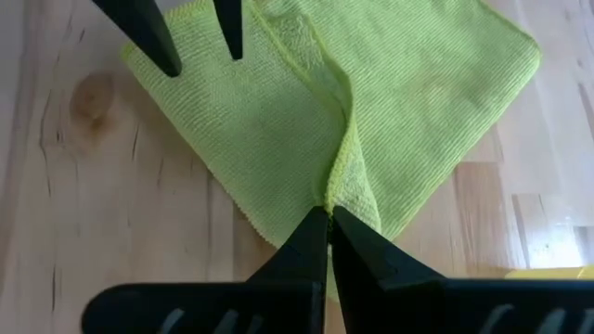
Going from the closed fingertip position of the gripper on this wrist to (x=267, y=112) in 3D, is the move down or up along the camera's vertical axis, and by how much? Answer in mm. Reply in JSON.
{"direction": "up", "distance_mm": 48}

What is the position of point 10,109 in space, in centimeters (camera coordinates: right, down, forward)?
(-13.5, -2.7, 13.8)

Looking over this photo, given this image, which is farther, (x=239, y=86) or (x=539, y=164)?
(x=539, y=164)

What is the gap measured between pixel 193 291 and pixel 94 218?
13.0 cm

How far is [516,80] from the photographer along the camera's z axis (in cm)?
19.5

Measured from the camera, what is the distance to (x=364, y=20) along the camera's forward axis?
18.9 centimetres

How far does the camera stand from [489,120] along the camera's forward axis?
185 millimetres

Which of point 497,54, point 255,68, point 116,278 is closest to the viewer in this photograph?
point 116,278

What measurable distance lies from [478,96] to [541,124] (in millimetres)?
86

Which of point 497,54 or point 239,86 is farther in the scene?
point 497,54

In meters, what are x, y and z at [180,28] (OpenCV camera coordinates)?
(-0.062, -0.072, 0.154)

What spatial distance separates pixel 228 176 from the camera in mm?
148

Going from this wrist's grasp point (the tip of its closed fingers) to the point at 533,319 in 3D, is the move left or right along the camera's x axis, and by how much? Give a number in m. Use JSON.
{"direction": "right", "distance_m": 0.018}

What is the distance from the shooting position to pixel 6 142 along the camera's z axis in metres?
0.134

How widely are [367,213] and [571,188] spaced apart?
187mm

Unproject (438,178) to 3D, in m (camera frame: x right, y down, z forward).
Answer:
(0.076, 0.006, 0.167)

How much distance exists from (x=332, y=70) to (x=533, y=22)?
21.3 cm

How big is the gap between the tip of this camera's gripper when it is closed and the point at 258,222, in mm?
48

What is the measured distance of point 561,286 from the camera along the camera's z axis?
0.116ft

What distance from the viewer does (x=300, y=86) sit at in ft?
0.540

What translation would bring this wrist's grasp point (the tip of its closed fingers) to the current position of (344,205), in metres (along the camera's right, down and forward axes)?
(0.009, -0.002, 0.028)

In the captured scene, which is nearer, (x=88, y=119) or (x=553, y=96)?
(x=88, y=119)

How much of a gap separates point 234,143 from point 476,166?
161 millimetres

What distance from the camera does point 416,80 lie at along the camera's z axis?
187mm

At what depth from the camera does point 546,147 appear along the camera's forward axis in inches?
8.91

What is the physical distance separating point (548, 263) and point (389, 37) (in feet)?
0.596

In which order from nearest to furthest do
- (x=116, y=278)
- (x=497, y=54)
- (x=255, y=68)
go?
(x=116, y=278) → (x=255, y=68) → (x=497, y=54)
